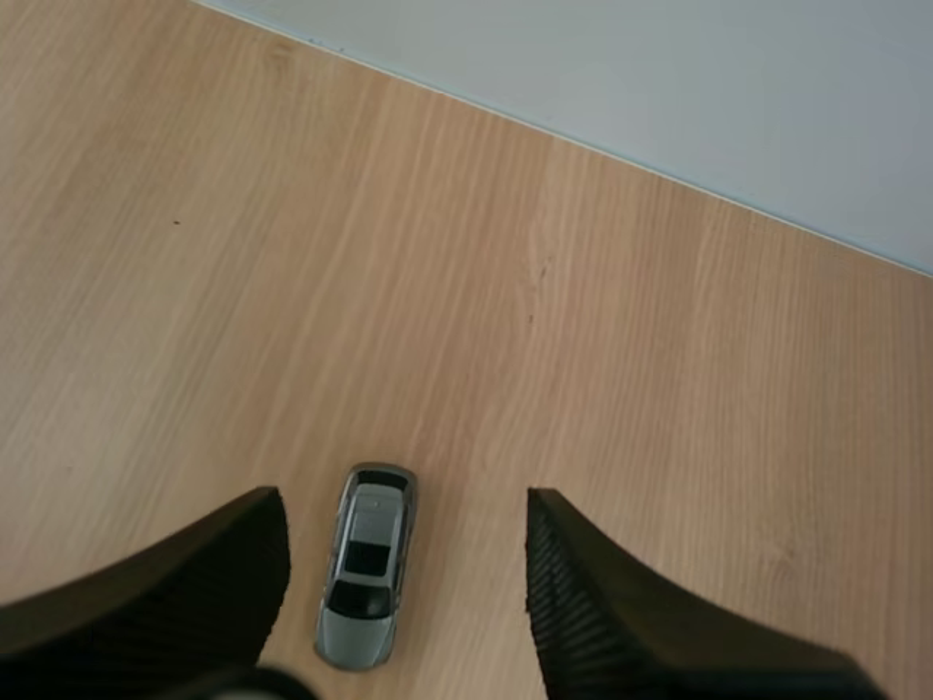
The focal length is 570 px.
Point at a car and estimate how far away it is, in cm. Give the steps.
Location: (357, 616)
Endpoints: (349, 670), (384, 464)
Size in the image = √((384 - 349)² + (670 - 464)²) = 209 px
Actual size ≈ 6.7 cm
Distance = focal length · actual size / size in the image = 570 · 6.7 / 209 = 18.3 cm
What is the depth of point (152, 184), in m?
0.222
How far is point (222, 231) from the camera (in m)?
0.223
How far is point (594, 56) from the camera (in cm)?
22.2
